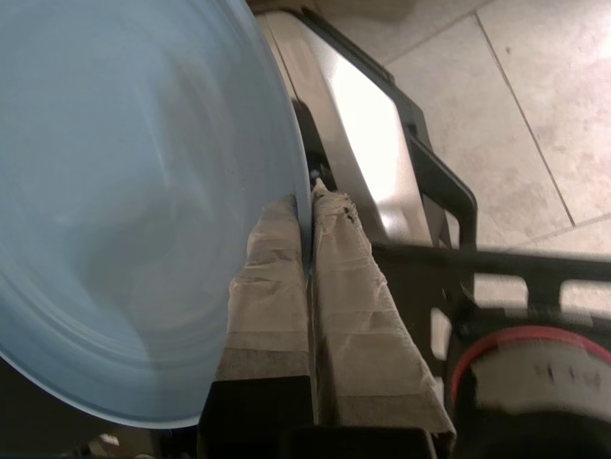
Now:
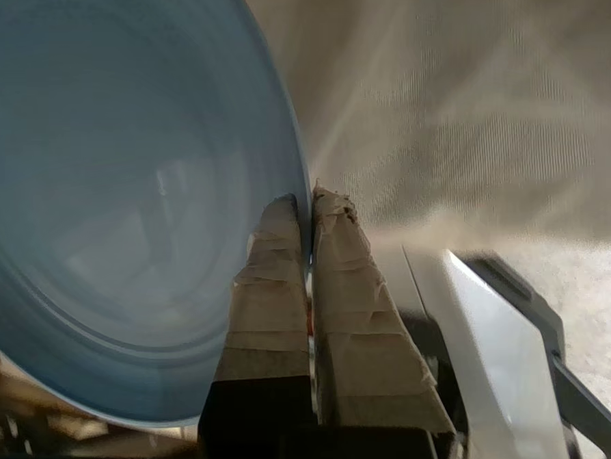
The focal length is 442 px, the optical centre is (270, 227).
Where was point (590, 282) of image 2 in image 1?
[466, 120]
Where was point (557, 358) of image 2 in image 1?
[412, 132]
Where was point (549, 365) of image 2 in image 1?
[404, 134]
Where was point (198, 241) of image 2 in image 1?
out of view
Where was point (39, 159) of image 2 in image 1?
out of view
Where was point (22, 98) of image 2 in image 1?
out of view
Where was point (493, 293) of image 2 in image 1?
[351, 66]
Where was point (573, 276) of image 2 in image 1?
[453, 116]
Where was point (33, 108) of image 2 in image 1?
out of view
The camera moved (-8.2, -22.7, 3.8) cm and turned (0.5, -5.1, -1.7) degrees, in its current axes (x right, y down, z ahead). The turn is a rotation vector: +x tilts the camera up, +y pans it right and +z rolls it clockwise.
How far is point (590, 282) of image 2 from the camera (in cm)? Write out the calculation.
Match in image 1: (466, 120)
Lens distortion: small
Corrected for the turn = (466, 120) rotated by (-0.5, 5.1, 1.7) degrees = (518, 126)
Shift in y = 126 - 282 = -156 px
Pixels from centre = 126 - 227 = -101 px
Depth = (focal length × move down - pixels from centre × move ahead) / shift = (442 × (-22.7) - (-101) × 3.8) / (-156) = (-10033.4 - (-383.8)) / (-156) = -9649.6 / (-156) = 61.9 cm
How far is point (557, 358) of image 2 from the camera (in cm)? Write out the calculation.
Match in image 1: (412, 132)
Lens distortion: small
Corrected for the turn = (412, 132) rotated by (-0.5, 5.1, 1.7) degrees = (459, 138)
Shift in y = 138 - 358 = -220 px
Pixels from centre = 138 - 227 = -89 px
Depth = (focal length × move down - pixels from centre × move ahead) / shift = (442 × (-22.7) - (-89) × 3.8) / (-220) = (-10033.4 - (-338.2)) / (-220) = -9695.2 / (-220) = 44.1 cm
